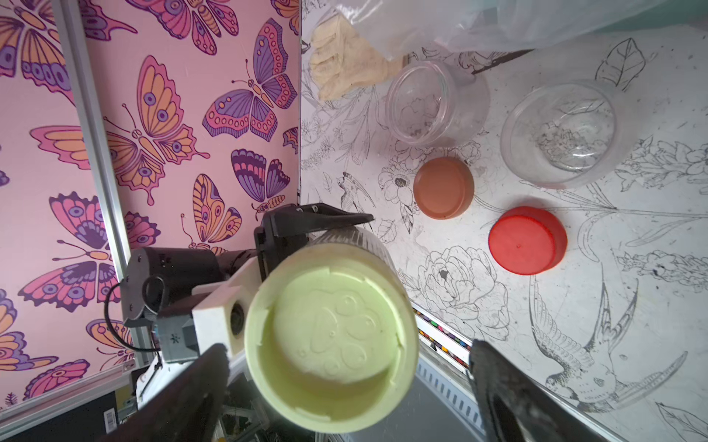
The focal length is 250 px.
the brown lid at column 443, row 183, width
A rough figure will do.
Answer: about 8 centimeters
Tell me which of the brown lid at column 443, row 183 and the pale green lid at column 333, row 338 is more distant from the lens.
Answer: the brown lid
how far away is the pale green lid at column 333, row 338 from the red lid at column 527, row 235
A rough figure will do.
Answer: about 25 centimeters
